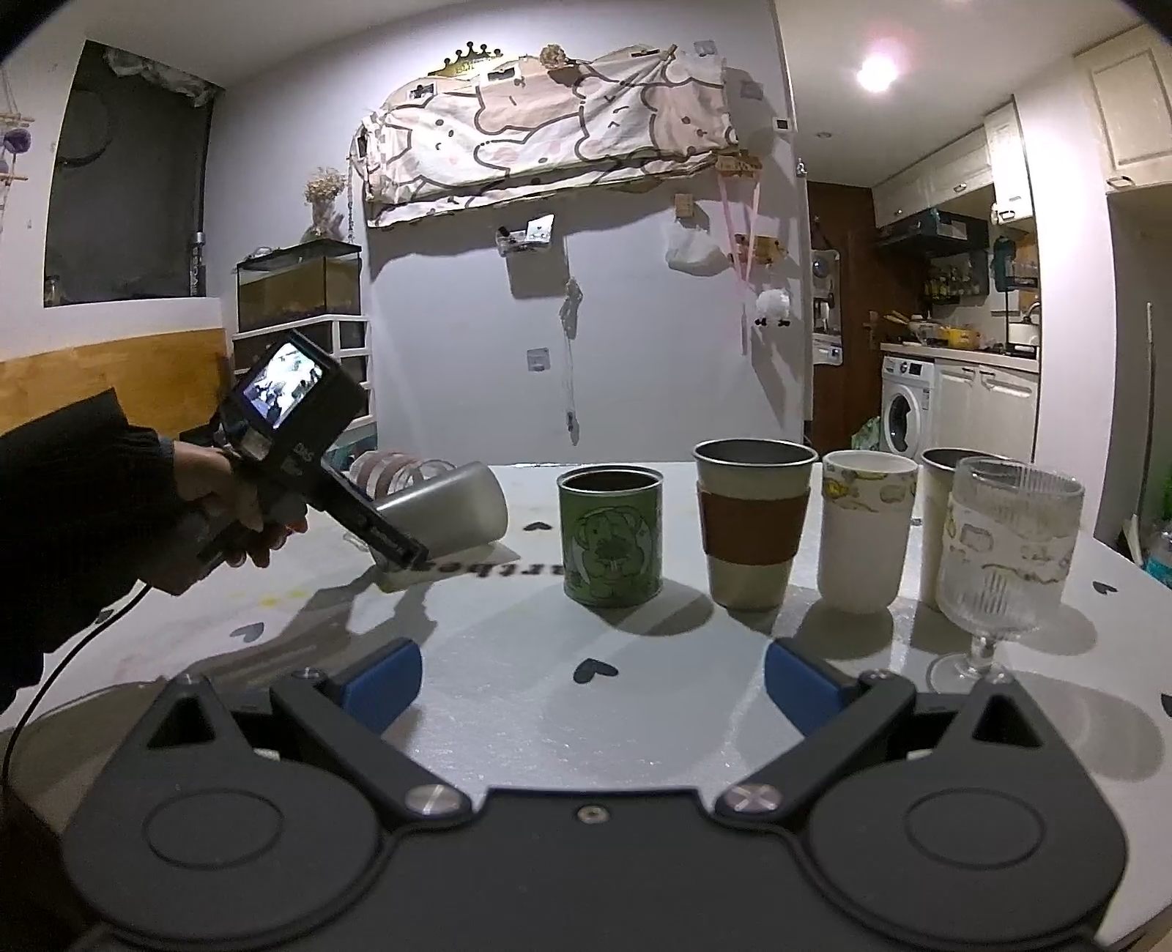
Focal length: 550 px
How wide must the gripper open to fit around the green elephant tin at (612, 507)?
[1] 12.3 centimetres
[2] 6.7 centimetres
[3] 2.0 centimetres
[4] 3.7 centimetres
[2] 6.7 centimetres

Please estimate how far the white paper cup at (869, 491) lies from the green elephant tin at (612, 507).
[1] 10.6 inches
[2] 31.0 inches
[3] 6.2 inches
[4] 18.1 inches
[3] 6.2 inches

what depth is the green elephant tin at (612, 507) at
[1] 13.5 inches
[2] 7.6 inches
[1] 13.5 inches

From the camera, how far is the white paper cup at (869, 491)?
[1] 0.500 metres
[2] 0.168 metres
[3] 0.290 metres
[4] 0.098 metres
[3] 0.290 metres

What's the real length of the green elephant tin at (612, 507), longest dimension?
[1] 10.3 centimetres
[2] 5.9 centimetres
[1] 10.3 centimetres

